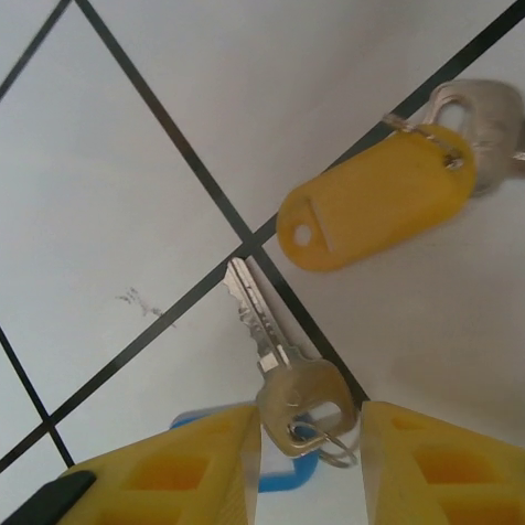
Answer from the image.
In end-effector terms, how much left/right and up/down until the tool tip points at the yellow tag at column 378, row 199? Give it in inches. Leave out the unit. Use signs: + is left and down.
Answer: [-0.6, -1.6]
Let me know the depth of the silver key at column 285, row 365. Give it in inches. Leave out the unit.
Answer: 4.4
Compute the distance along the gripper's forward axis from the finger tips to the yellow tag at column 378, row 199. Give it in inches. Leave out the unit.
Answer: 1.2
